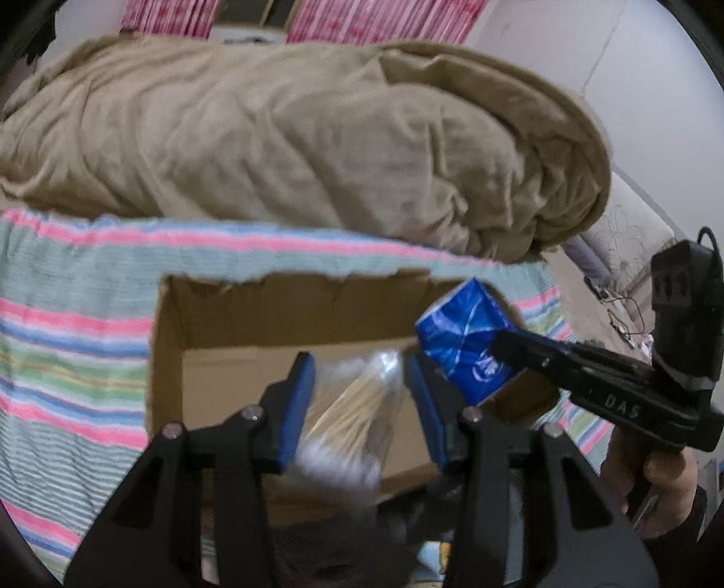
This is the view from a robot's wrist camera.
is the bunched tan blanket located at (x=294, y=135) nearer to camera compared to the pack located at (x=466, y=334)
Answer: no
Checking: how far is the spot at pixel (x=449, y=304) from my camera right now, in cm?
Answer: roughly 17.7 cm
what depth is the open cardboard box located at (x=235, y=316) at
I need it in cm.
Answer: roughly 15.9 cm
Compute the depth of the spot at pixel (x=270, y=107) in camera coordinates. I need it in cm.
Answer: roughly 23.8 cm
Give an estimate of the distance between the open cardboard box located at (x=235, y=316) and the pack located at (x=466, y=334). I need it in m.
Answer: roughly 0.146 m
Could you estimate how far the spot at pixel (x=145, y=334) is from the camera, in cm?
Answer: roughly 15.5 cm
